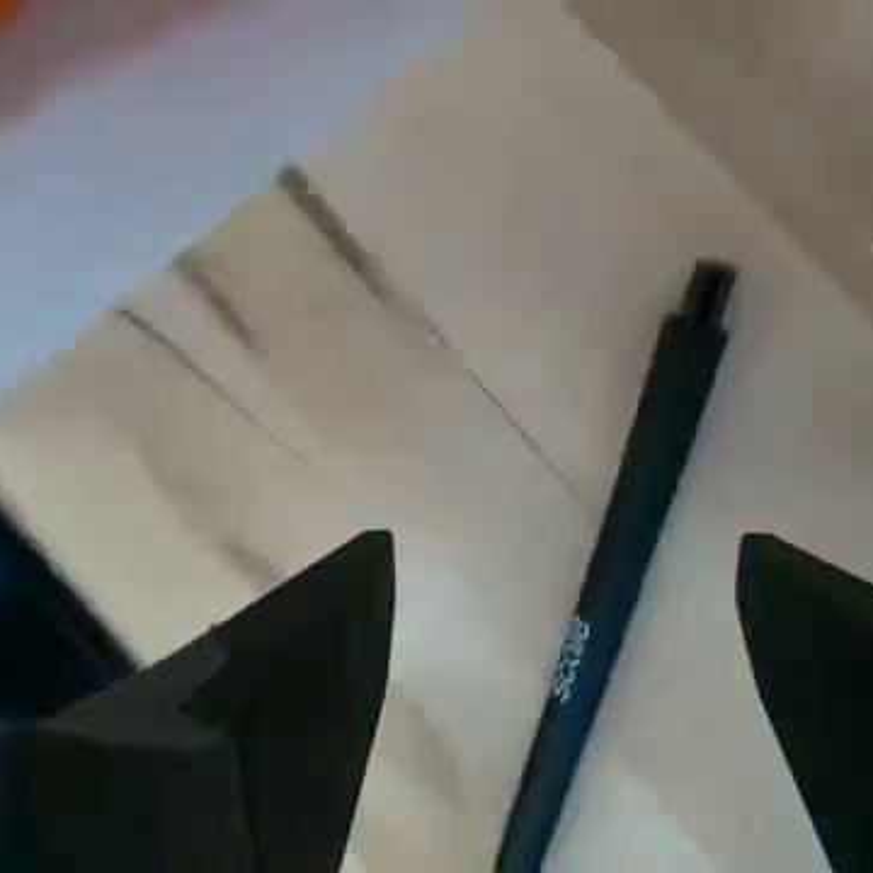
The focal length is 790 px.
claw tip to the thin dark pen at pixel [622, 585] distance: 3.3 cm.
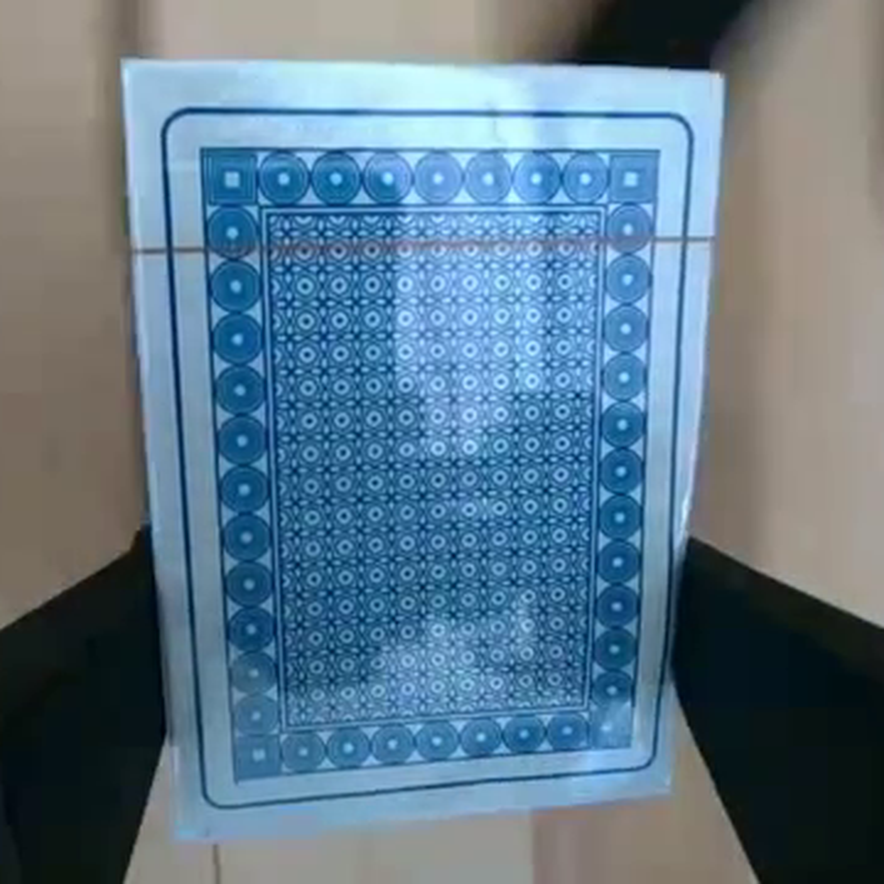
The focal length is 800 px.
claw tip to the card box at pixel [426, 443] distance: 2.8 cm.
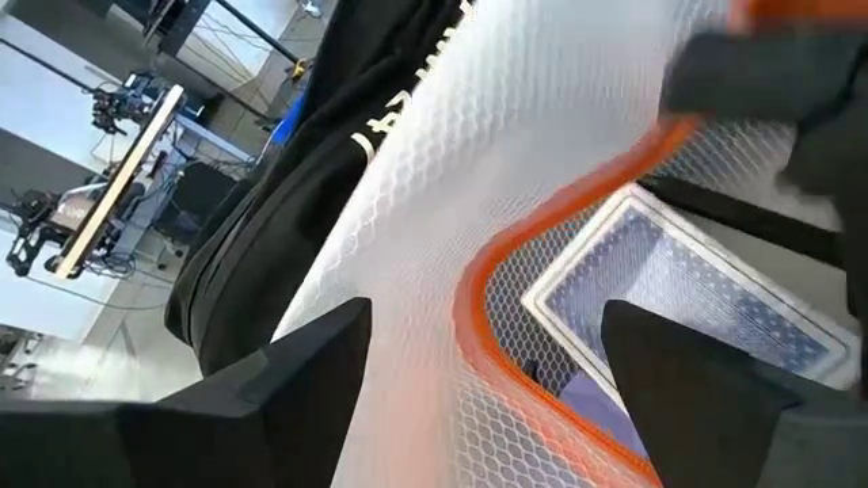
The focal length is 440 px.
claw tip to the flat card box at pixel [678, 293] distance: 12.0 cm.
